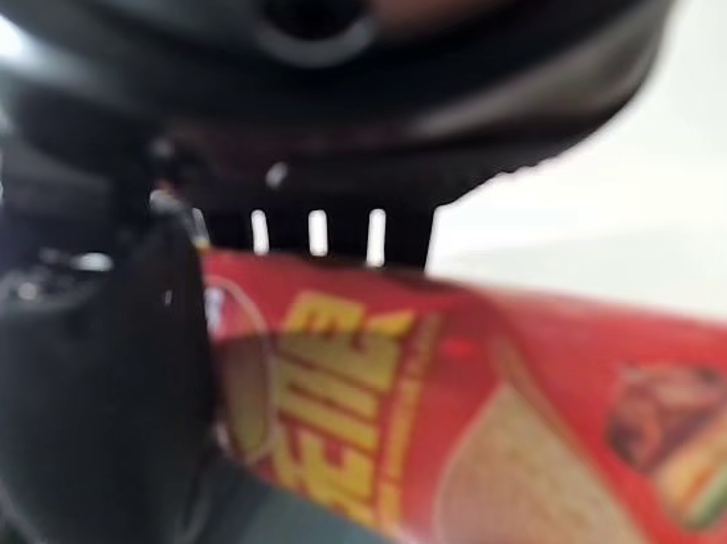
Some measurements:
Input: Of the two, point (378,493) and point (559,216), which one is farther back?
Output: point (559,216)
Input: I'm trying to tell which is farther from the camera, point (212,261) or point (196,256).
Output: point (212,261)
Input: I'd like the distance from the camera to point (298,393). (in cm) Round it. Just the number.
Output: 8
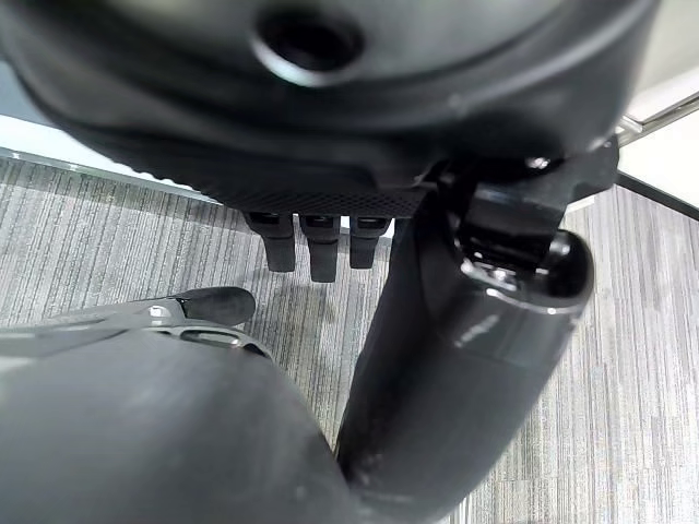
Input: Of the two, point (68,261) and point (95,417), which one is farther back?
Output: point (68,261)
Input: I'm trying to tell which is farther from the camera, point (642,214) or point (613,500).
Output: point (642,214)
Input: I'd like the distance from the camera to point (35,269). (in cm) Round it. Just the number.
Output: 46
